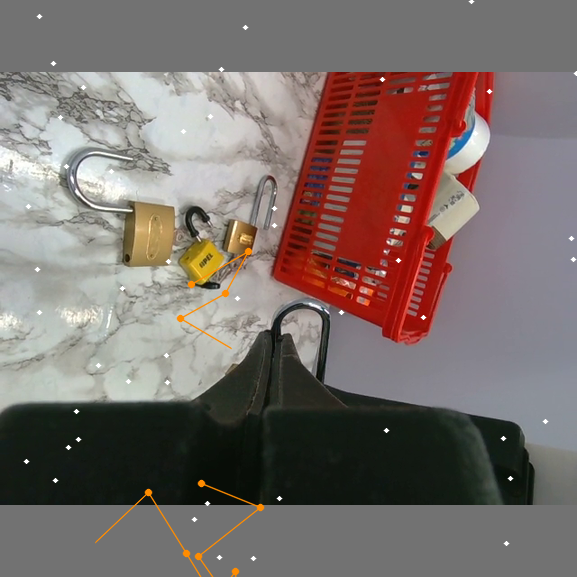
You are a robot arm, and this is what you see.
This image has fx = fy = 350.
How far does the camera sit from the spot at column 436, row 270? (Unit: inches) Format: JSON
{"value_in": 28.9}
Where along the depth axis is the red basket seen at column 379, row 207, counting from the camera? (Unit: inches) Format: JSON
{"value_in": 20.1}
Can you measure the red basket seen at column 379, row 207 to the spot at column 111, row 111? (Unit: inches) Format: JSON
{"value_in": 13.8}
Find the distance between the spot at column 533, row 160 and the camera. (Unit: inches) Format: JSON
{"value_in": 28.5}
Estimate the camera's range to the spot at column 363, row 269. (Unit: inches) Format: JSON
{"value_in": 20.2}
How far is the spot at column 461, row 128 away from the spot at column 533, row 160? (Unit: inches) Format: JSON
{"value_in": 15.8}
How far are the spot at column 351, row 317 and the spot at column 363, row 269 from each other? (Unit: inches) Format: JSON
{"value_in": 15.7}
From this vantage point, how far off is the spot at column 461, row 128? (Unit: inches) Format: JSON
{"value_in": 17.7}
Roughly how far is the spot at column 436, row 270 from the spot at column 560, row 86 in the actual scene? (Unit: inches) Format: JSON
{"value_in": 14.1}
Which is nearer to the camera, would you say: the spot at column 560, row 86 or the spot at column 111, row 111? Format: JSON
{"value": "spot at column 111, row 111"}
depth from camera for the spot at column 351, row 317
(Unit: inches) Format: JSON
{"value_in": 35.3}
